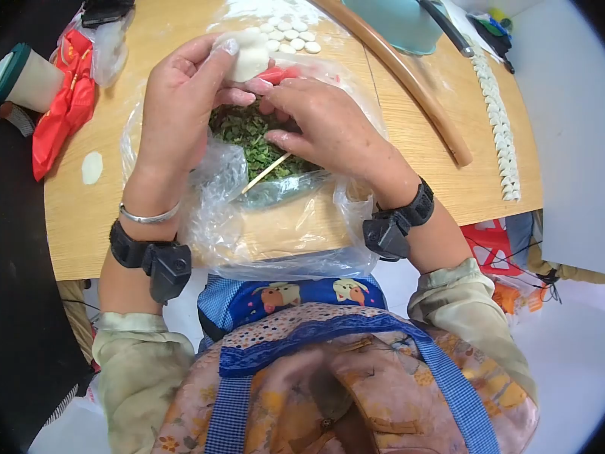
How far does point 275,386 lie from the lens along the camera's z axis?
0.15 m

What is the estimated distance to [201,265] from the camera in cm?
25.5

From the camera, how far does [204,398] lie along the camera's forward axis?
0.15 meters

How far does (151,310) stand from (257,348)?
0.422 feet

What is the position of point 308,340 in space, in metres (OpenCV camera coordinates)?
(0.006, 0.104, 0.196)

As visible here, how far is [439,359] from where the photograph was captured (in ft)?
0.56

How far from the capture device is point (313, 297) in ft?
1.18

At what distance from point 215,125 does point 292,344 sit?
0.24 meters

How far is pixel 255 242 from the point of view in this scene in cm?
27.2

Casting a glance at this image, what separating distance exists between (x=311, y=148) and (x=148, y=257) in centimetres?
18.4

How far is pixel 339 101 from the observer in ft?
0.60

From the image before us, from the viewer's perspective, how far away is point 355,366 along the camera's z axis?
0.551ft

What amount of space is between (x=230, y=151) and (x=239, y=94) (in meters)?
0.06

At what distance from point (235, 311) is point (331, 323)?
210 millimetres

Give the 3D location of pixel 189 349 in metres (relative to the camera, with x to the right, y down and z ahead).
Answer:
(-0.156, 0.168, 0.263)

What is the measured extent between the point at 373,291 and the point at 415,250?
0.20 m

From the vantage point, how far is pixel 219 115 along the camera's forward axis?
0.22 m

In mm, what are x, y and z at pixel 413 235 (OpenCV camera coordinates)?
(127, 9, 247)
